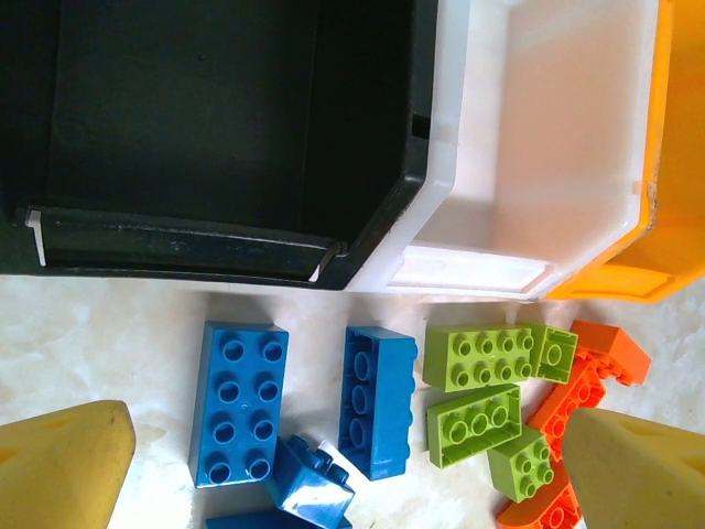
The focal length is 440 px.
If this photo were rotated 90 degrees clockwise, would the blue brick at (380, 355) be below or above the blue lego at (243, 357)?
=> Below.
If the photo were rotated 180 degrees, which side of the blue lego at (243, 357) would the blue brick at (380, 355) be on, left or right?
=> Left.
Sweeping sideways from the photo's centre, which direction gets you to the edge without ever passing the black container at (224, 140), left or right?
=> Right.
